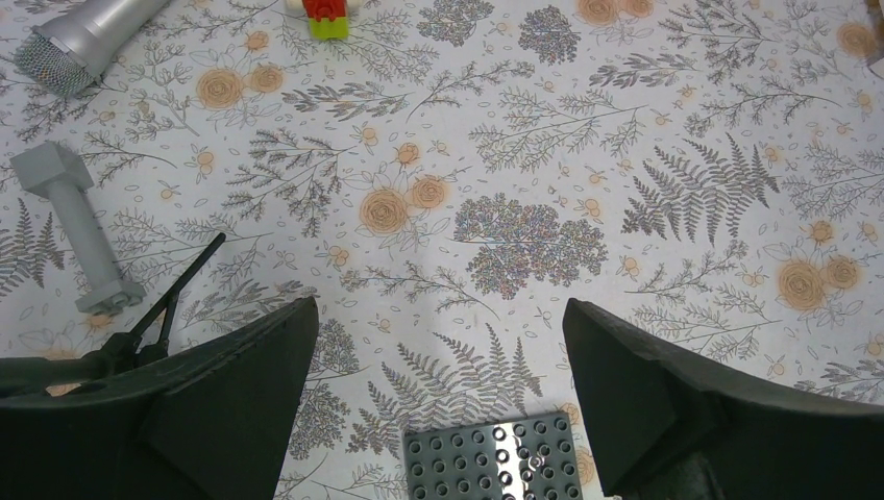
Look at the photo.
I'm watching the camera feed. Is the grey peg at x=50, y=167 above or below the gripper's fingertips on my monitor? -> above
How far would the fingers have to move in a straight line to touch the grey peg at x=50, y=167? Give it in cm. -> 35.7 centimetres
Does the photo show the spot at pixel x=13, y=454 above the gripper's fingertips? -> no
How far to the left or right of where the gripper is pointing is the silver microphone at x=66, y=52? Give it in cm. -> left: 29.0 centimetres
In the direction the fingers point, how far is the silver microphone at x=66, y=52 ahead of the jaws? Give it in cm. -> 25.8 centimetres
